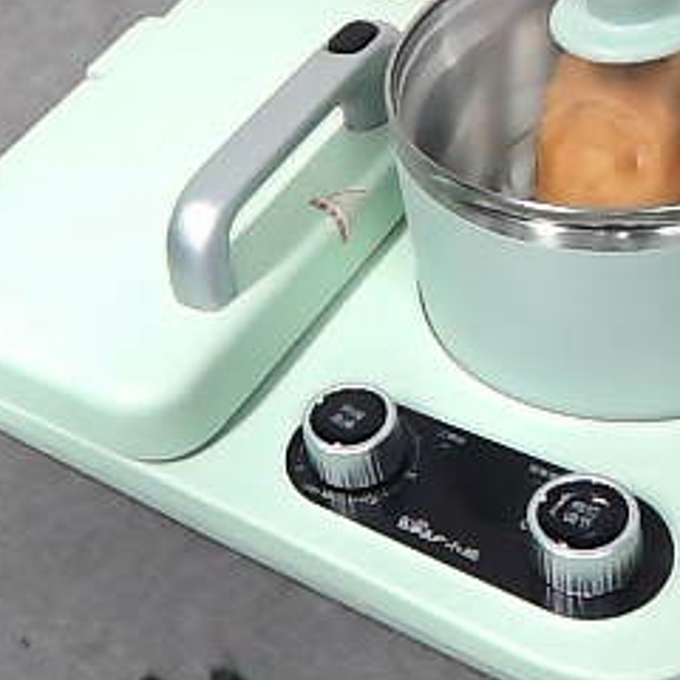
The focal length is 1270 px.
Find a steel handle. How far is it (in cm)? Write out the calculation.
Pixel: (253, 174)
Endpoints: (170, 286), (392, 28)
Apparent span = √((392 - 170)² + (286 - 28)²) = 340 px
Real span ≈ 13.2 cm
Depth = focal length · real span / apparent span = 1270 · 13.2 / 340 = 49.3 cm
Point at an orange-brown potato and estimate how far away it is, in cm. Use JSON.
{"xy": [613, 143], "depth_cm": 40.1}
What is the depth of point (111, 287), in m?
0.483
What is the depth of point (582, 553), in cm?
37.7
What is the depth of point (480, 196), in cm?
38.5
